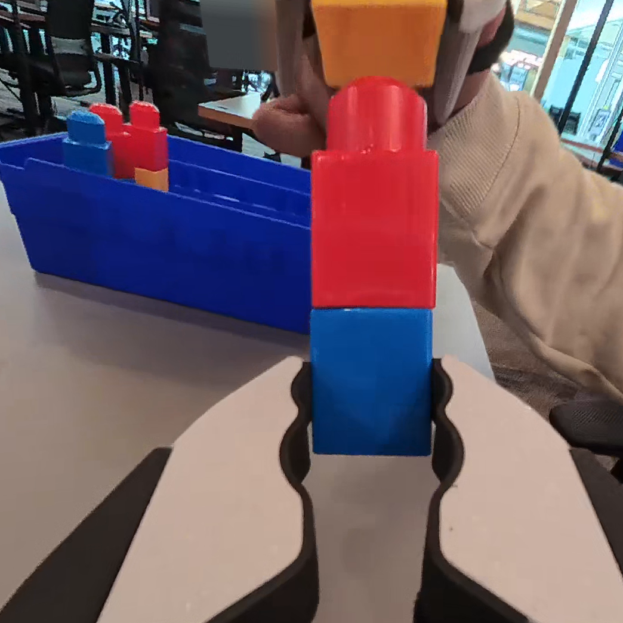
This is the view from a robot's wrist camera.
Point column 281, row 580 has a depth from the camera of 0.06 m.
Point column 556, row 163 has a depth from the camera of 0.31 m.
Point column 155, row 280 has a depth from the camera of 0.47 m.
